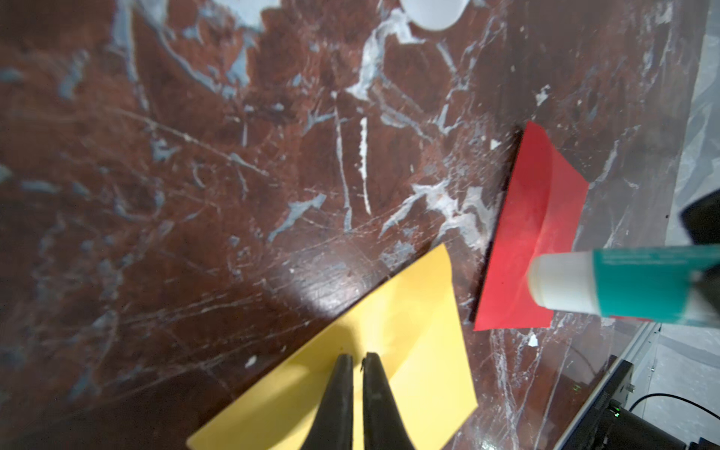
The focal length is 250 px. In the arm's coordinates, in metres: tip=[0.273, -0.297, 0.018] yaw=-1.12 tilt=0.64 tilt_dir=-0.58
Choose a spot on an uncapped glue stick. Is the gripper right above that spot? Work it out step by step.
Uncapped glue stick: at (623, 286)
Going straight down, the gripper lands at: (349, 356)
Error right in the picture ≈ 0.069 m
Error up in the picture ≈ 0.032 m
Picture right, in the arm's axes = (cos(yaw), sin(yaw)) = (cos(-1.12), sin(-1.12)) = (0.436, -0.900)
Picture up, in the arm's axes = (-sin(yaw), cos(yaw)) = (0.900, 0.436)
Move = error right × picture right + error up × picture up = 0.069 × (0.436, -0.900) + 0.032 × (0.900, 0.436) = (0.059, -0.048) m
Goal = tip + move = (0.273, -0.297) + (0.059, -0.048) = (0.332, -0.345) m
Distance to move = √(0.059² + (-0.048)²) = 0.076 m
Lined up (within 0.02 m)? 0.076 ≥ 0.02, so no
